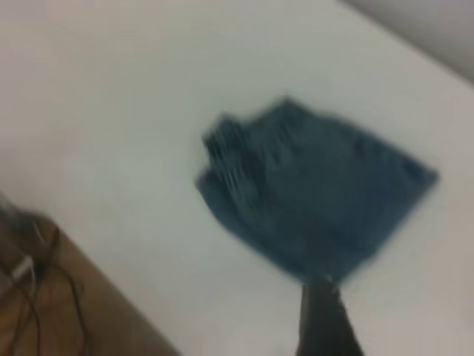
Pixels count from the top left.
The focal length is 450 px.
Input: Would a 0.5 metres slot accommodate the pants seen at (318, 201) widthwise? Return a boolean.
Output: True
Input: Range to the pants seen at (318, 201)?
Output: Around 0.608 metres.
